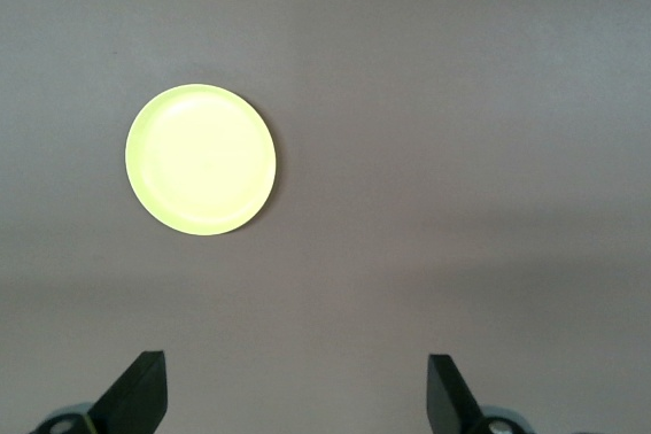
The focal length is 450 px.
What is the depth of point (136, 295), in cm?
58.6
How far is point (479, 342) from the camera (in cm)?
58.4
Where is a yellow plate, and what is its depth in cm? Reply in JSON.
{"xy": [199, 159], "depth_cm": 55.5}
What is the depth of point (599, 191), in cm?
55.2
